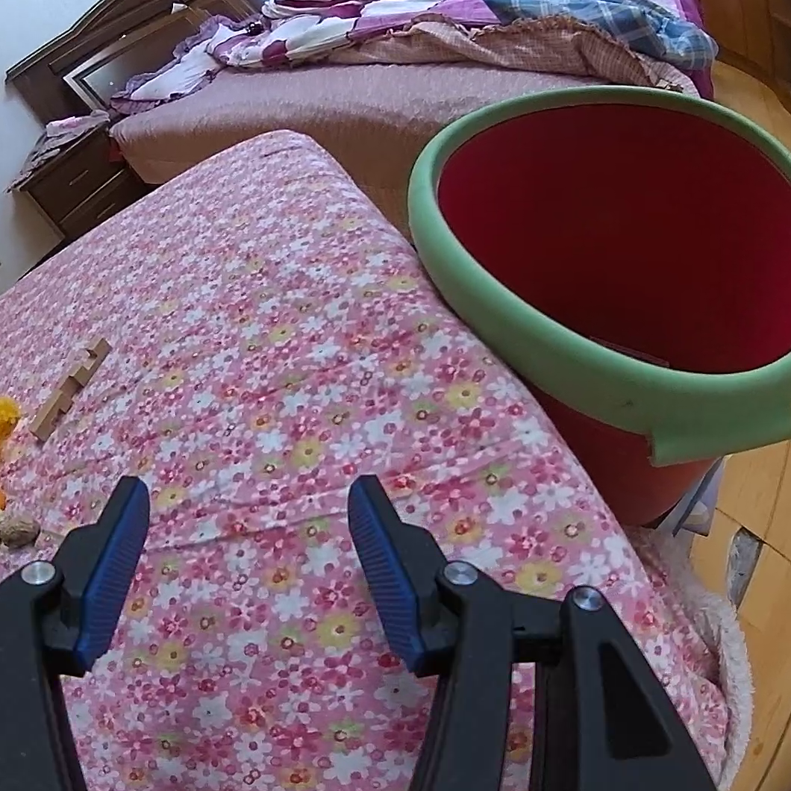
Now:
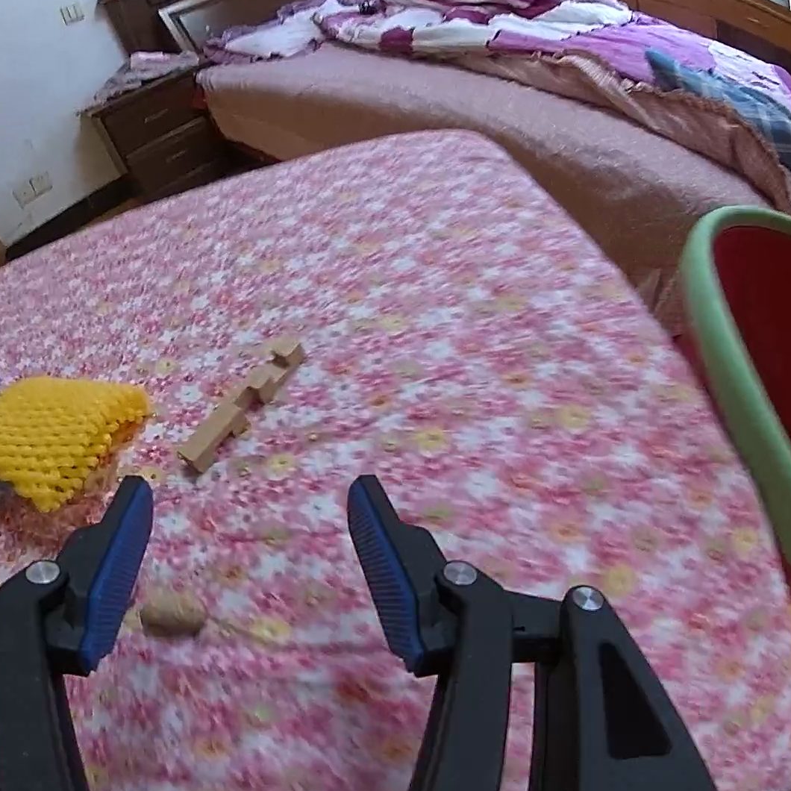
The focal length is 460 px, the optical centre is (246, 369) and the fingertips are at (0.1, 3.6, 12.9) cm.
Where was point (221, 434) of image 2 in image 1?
[52, 411]
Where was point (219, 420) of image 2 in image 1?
[51, 402]
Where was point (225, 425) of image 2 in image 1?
[53, 405]
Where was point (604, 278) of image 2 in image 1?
[344, 216]
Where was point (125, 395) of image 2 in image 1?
out of view
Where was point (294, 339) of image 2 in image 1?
[105, 337]
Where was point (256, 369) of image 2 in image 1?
[78, 364]
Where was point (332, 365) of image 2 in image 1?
[124, 348]
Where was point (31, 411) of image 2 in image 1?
out of view
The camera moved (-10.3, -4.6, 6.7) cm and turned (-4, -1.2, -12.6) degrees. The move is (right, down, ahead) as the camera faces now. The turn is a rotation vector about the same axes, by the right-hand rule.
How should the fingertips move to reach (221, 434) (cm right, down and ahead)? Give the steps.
In image 1: (52, 411)
Lens distortion: too large to triangulate
Depth: about 19.6 cm
Right of the camera = (x - centre x) * depth / focal length = (221 - 246) * 19.6 / 460 = -1.1 cm
Down from the camera = (y - centre y) * depth / focal length = (434 - 369) * 19.6 / 460 = 2.8 cm
Offset = (right, down, depth) - fingertips = (-1.1, 2.8, 19.6) - (0.1, 3.6, 12.9) = (-1.2, -0.8, 6.7) cm
Between the fingers? no
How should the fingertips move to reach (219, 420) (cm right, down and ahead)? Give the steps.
In image 1: (51, 402)
Lens distortion: too large to triangulate
Depth: about 19.9 cm
Right of the camera = (x - centre x) * depth / focal length = (219 - 246) * 19.9 / 460 = -1.2 cm
Down from the camera = (y - centre y) * depth / focal length = (420 - 369) * 19.9 / 460 = 2.2 cm
Offset = (right, down, depth) - fingertips = (-1.2, 2.2, 19.9) - (0.1, 3.6, 12.9) = (-1.3, -1.4, 7.0) cm
Between the fingers? no
